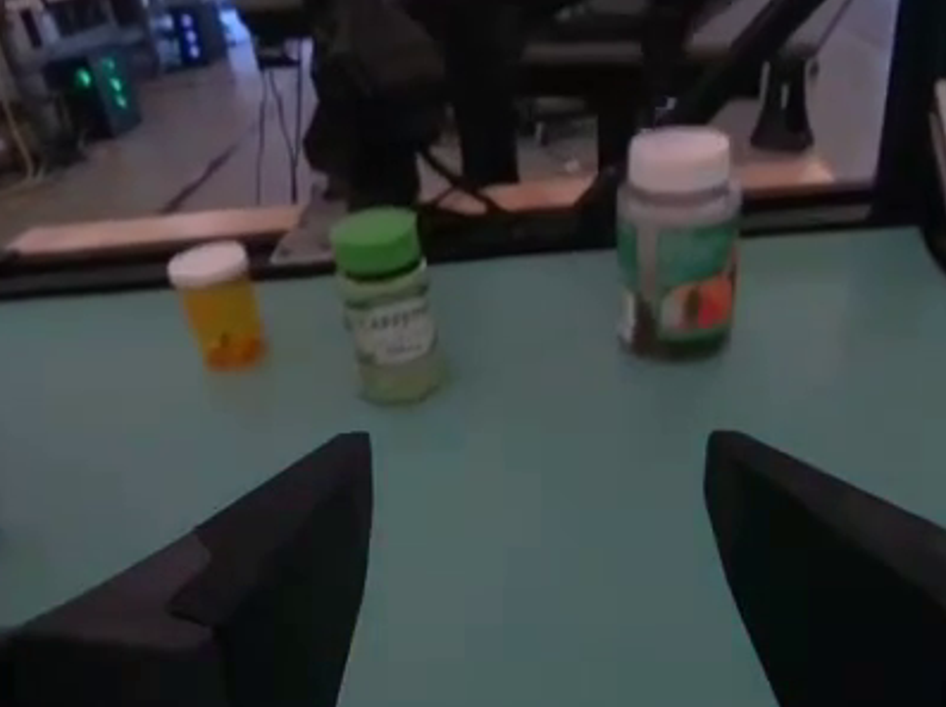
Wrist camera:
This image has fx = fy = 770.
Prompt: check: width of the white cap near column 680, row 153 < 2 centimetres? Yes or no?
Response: No.

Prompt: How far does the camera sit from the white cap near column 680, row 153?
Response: Approximately 37.8 centimetres.

